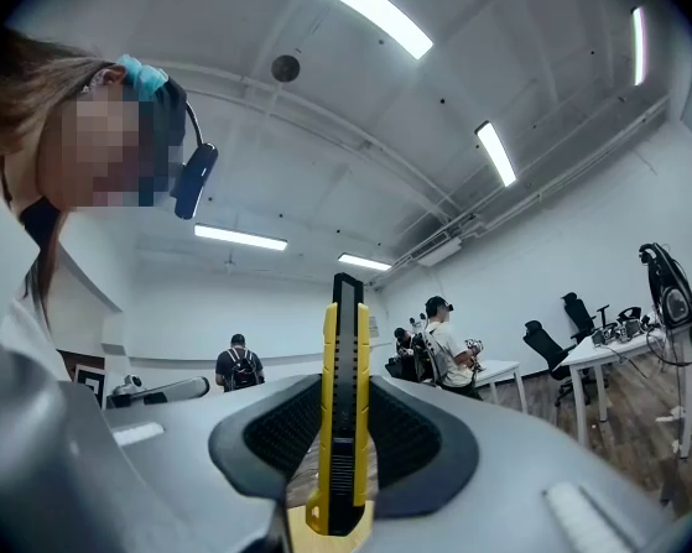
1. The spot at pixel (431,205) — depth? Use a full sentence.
In camera coordinates, the spot at pixel (431,205) has a depth of 281 centimetres.
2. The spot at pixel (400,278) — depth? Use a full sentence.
In camera coordinates, the spot at pixel (400,278) has a depth of 449 centimetres.
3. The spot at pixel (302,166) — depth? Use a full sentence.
In camera coordinates, the spot at pixel (302,166) has a depth of 208 centimetres.
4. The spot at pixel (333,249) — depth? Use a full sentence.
In camera coordinates, the spot at pixel (333,249) has a depth of 356 centimetres.
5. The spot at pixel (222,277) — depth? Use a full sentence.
In camera coordinates, the spot at pixel (222,277) has a depth of 297 centimetres.
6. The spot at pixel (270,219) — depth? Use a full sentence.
In camera coordinates, the spot at pixel (270,219) has a depth of 265 centimetres.
